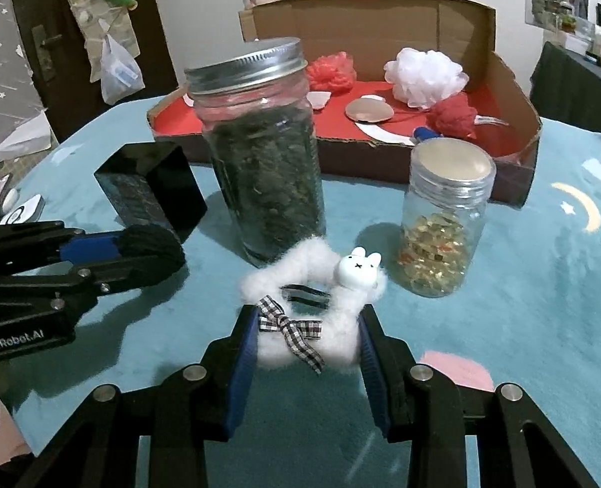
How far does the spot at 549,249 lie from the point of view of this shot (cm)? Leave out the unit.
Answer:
16.6
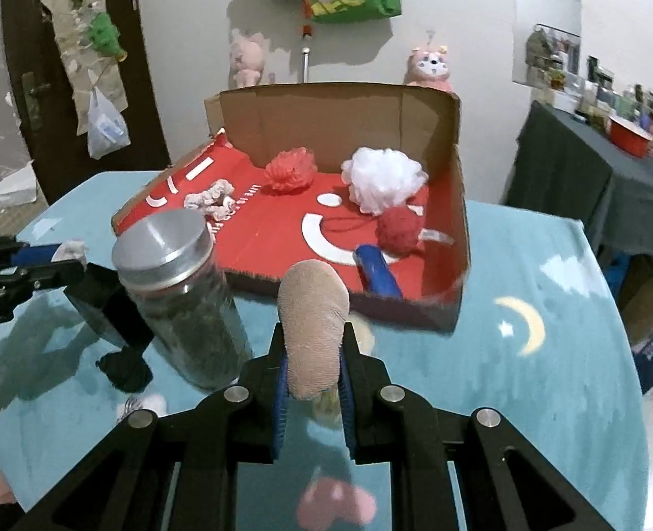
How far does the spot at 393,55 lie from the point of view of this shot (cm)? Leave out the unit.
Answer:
99.0
